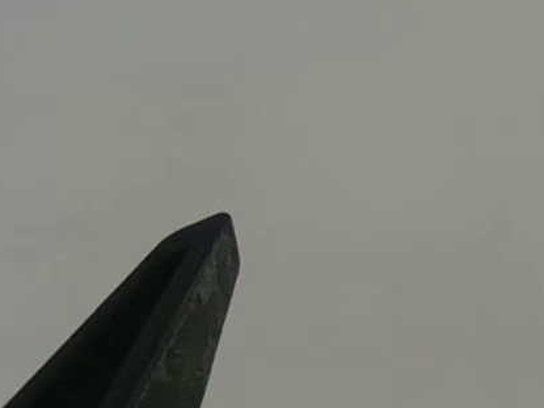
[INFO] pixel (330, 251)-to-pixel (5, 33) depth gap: 0.162 m.
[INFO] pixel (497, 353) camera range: 0.240 m.
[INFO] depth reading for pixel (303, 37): 0.402 m.
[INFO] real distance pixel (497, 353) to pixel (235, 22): 0.238 m.
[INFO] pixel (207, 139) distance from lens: 0.350 m.
